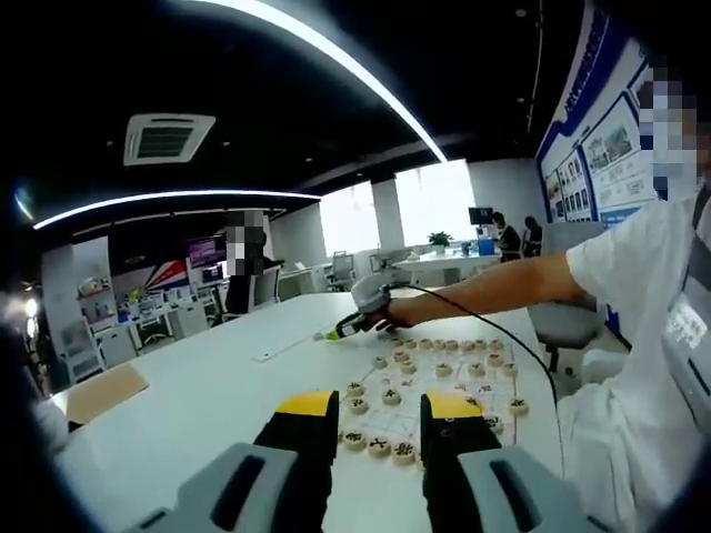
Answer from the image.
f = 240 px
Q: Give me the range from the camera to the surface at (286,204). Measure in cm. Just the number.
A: 590.5
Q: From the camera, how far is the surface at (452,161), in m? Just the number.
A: 4.197
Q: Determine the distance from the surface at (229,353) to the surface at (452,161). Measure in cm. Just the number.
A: 504.7
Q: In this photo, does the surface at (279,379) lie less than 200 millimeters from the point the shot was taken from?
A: No
